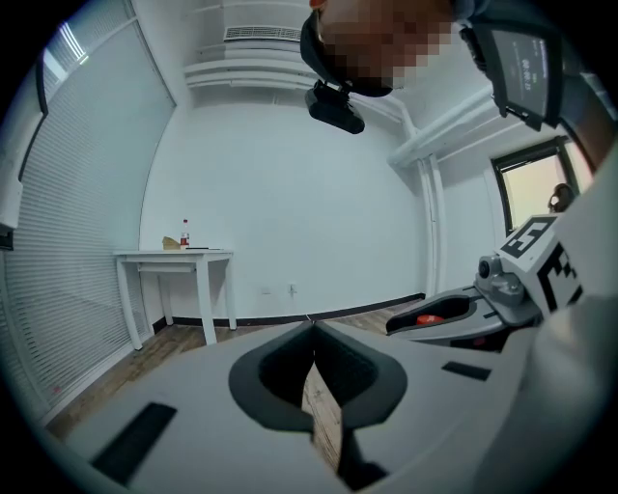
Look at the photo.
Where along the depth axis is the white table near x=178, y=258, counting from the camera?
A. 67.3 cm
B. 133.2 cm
A. 67.3 cm
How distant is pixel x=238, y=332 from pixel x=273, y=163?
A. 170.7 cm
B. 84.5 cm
A. 170.7 cm
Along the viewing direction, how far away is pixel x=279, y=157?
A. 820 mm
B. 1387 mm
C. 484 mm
B. 1387 mm
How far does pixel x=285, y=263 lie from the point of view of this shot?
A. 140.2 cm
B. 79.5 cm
A. 140.2 cm
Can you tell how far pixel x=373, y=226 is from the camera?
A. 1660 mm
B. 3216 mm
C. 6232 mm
A. 1660 mm
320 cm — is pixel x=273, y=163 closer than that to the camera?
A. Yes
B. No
A. Yes
